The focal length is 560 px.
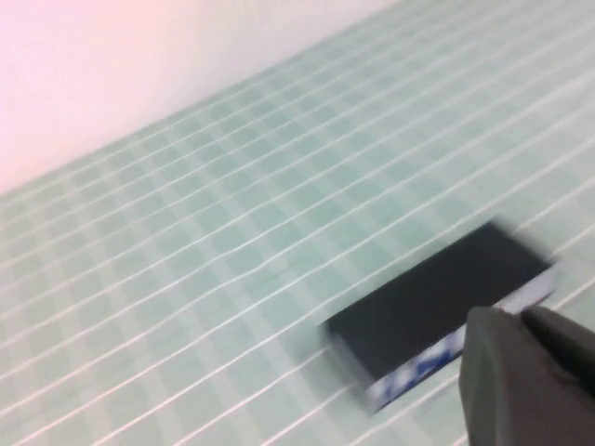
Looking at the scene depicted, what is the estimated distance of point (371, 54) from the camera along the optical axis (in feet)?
2.648

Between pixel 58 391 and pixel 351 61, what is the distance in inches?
22.55

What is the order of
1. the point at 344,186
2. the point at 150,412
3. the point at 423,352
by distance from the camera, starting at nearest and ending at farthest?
the point at 423,352, the point at 150,412, the point at 344,186

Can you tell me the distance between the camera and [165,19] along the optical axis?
708 millimetres

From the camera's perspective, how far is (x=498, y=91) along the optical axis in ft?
2.238

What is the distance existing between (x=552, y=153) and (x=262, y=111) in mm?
359

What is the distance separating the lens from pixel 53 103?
69.4 cm

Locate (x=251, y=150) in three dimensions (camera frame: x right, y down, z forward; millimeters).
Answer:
(-52, -103, 686)

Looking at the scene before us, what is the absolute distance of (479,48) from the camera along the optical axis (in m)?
0.762

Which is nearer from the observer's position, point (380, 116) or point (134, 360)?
point (134, 360)

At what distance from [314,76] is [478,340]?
28.72 inches

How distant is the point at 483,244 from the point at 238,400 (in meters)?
0.232

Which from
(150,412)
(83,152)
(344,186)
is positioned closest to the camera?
(150,412)

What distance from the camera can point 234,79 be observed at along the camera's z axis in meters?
0.808

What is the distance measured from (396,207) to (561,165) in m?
0.169

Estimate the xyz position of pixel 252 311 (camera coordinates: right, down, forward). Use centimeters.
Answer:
(-3.7, 6.8, 50.0)

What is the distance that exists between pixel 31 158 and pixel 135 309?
0.314m

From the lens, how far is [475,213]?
0.543 metres

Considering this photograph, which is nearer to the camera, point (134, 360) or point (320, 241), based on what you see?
point (134, 360)

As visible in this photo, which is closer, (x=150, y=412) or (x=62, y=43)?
(x=150, y=412)

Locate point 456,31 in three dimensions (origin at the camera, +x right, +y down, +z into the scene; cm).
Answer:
(23.0, -29.2, 80.9)

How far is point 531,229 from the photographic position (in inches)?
20.28

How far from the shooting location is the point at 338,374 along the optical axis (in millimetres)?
435
